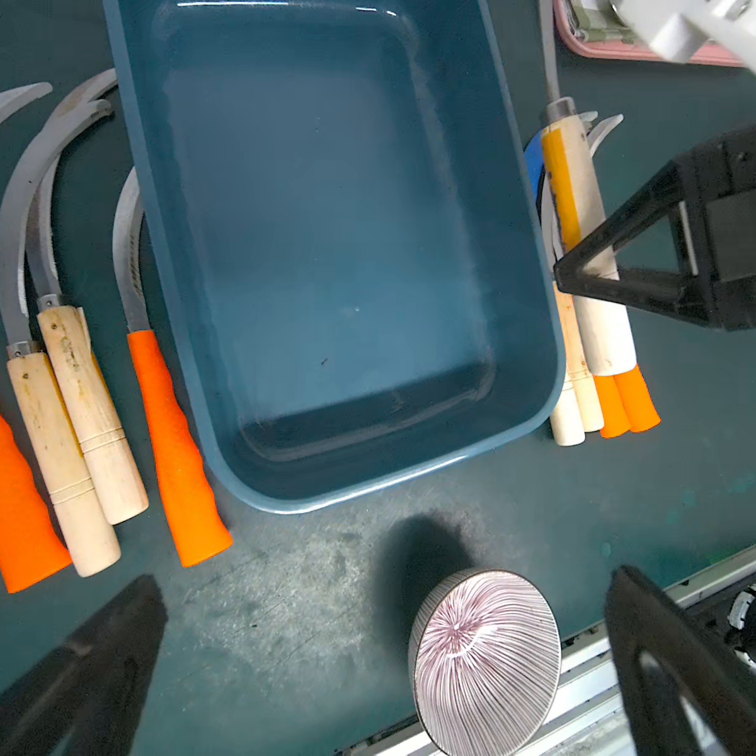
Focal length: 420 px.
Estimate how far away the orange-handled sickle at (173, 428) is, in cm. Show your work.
True size ≈ 22.2 cm
Endpoints: (116, 211), (207, 558)
Apparent size = √((207 − 116)² + (558 − 211)²) = 359 px
Distance from the camera = focal length × true size ÷ apparent size = 420 × 22.2 ÷ 359 = 26.0 cm
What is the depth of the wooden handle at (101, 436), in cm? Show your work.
True size ≈ 12.7 cm
Endpoints: (55, 307), (130, 517)
Apparent size = √((130 − 55)² + (517 − 307)²) = 223 px
Distance from the camera = focal length × true size ÷ apparent size = 420 × 12.7 ÷ 223 = 23.9 cm
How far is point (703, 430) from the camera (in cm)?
43.8
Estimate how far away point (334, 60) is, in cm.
33.2
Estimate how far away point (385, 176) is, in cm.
33.8
